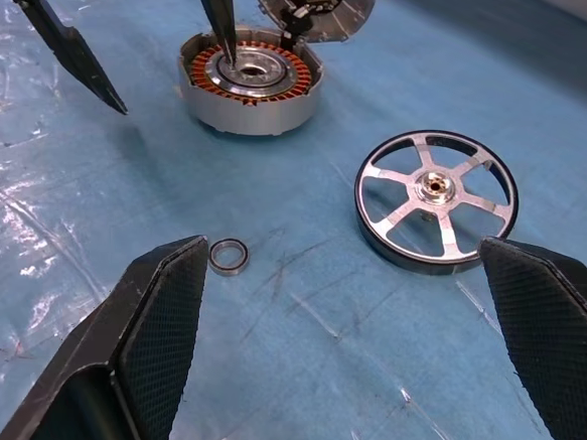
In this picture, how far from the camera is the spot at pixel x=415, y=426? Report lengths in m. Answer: 0.160 metres
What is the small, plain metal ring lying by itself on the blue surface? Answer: It looks like a bearing
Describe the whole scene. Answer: Parts of a motor are laid out on a blue, plastic-like sheet: an open round silver-grey housing with copper-coloured windings, a spoked wheel with a black rim, and a small metal ring. Black gripper fingers show at the lower left and right edges, and more dark pointed tools reach in from the top left.
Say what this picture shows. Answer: It shows a partly taken-apart motor on a blue surface, with its pieces spread out in front of a black gripper.
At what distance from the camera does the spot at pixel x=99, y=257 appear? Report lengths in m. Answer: 0.192 metres
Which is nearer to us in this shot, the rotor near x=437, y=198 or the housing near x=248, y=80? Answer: The rotor
